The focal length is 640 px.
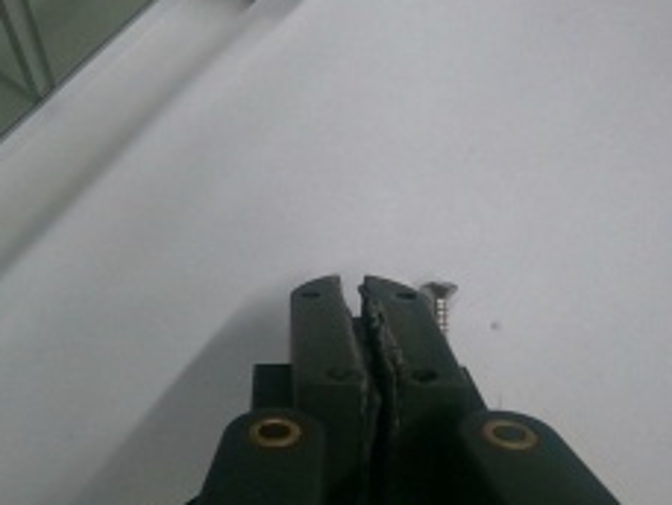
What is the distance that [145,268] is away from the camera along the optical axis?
11.4 centimetres

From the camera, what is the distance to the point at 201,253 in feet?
0.386

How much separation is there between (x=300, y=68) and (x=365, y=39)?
0.017 metres

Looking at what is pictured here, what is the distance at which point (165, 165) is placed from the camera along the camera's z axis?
0.405 ft

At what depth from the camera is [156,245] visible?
0.383 feet

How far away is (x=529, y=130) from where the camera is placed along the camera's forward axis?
0.471 ft

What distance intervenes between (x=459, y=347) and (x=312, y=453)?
6.3 centimetres

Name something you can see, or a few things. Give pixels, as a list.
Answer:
- small screw (438, 300)

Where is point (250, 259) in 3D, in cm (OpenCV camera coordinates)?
(-1.6, 0.1, 11.9)

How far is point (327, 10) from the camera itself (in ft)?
0.480

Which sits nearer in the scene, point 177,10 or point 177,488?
point 177,488

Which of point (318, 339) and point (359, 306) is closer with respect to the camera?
point (318, 339)

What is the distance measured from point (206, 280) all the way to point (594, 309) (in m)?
0.076

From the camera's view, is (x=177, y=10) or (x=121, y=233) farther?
(x=177, y=10)

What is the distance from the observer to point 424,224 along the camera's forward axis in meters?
0.129

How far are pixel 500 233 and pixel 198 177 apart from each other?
0.061m

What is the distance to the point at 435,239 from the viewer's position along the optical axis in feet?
0.421

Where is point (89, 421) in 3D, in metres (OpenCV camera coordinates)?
(-0.041, 0.028, 0.102)
